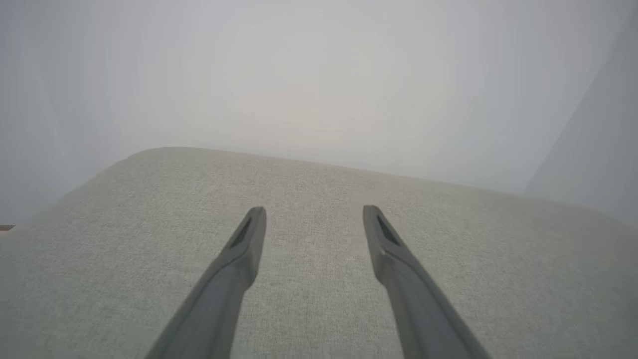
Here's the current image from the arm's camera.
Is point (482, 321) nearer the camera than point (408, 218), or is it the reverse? point (482, 321)
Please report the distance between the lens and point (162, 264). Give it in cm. 23.2cm
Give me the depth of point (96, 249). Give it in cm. 23.9cm
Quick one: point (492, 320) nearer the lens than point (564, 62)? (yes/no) yes
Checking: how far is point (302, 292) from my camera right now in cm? 22.4cm
